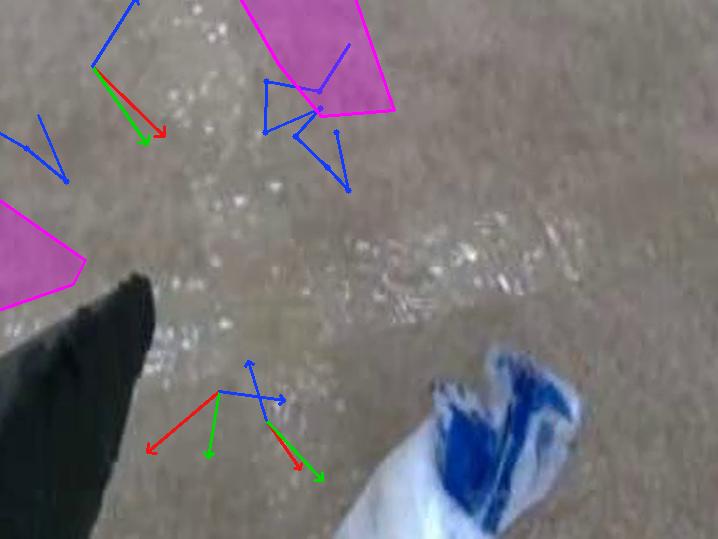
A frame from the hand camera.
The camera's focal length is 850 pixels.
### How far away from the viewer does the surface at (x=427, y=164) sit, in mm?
444 millimetres

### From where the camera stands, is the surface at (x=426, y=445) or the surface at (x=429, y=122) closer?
The surface at (x=426, y=445)

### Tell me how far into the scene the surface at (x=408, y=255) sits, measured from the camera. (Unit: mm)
413 millimetres

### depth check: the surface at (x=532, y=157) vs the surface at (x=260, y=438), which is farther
The surface at (x=532, y=157)

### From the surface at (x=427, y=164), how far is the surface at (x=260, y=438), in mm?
151 millimetres

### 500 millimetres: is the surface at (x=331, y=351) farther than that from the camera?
Nope

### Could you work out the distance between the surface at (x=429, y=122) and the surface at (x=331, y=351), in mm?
128 millimetres

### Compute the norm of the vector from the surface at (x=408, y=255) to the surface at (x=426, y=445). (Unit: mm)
118 millimetres

